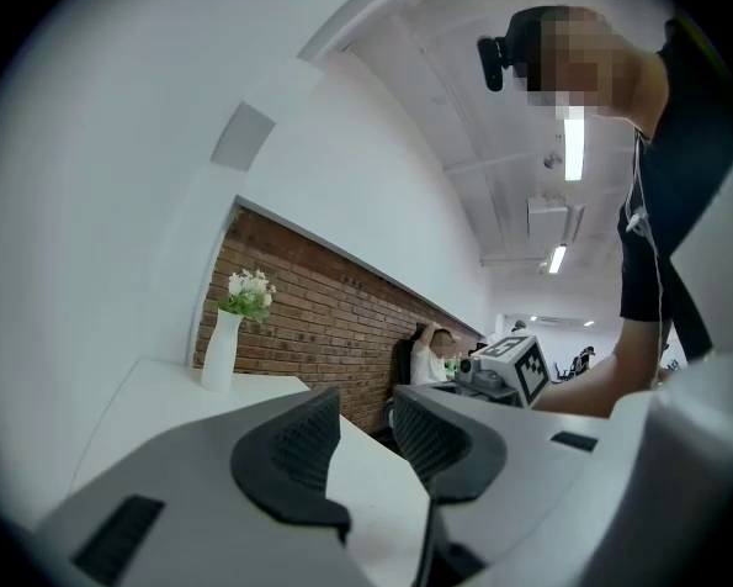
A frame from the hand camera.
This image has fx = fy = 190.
Question: Work out how far pixel (400, 221) is from the camera's viewpoint. [metres] A rough figure will do. Digits only.
Answer: 1.3

Question: Work out how far pixel (474, 249) is from the camera's viewpoint. [metres] A rough figure will do. Digits only.
Answer: 2.9

Question: Work out how far pixel (212, 189) is from the camera's viewpoint. [metres] A rough figure will do. Digits only.
Answer: 0.5

Question: Work out how far pixel (350, 391) is from the camera's viewpoint. [metres] A rough figure will do. Digits only.
Answer: 1.2

Question: Work out how far pixel (391, 472) is from the camera's viewpoint. [metres] A rough figure will do. Digits only.
Answer: 0.3

Question: Work out how far pixel (340, 318) is from the camera's viewpoint. [metres] A rough figure will do. Digits only.
Answer: 1.1

Question: Work out how far pixel (400, 221) is from pixel (391, 472). [metres] A rough figure will do. Digits only.
Answer: 1.4

Question: How far does the camera sit from pixel (365, 297) in metres? A rough figure will do. Digits only.
Answer: 1.3

